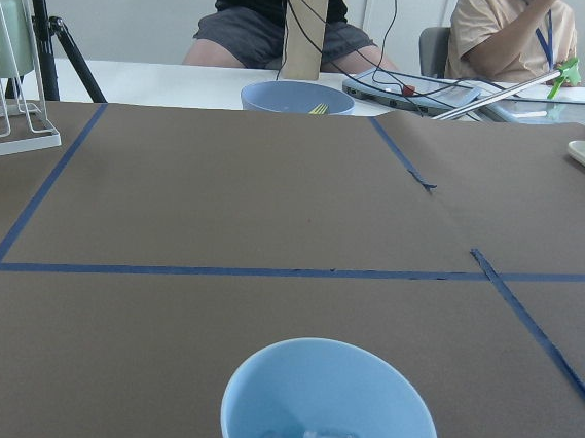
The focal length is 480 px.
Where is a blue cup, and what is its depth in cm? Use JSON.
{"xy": [300, 385], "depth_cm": 21.1}
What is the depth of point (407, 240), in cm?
43.9
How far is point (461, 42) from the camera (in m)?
1.545
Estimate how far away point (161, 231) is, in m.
0.423
